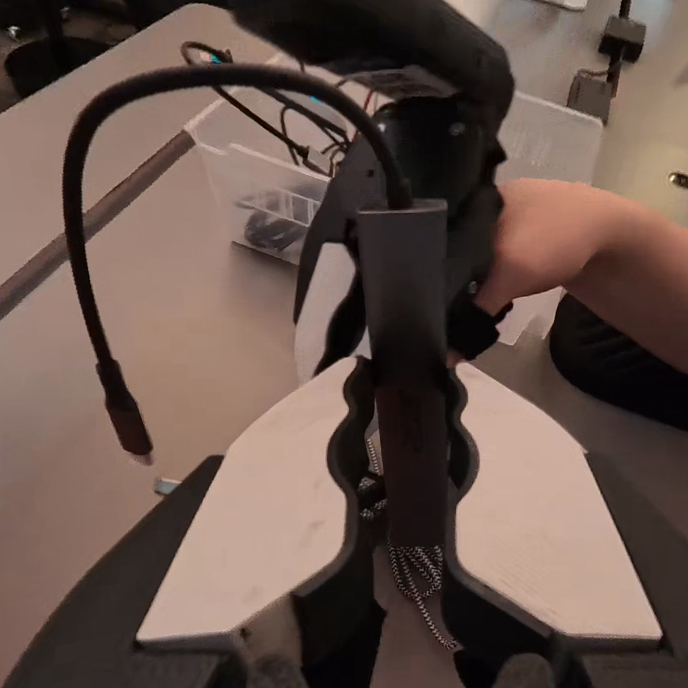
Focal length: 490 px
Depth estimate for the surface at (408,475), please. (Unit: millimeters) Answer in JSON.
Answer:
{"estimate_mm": 153}
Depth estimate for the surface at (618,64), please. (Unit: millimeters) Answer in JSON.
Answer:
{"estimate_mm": 824}
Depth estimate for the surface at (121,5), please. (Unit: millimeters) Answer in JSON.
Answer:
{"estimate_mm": 2370}
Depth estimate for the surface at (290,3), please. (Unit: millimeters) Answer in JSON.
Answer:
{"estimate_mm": 150}
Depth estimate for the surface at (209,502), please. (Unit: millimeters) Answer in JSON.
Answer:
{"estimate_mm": 85}
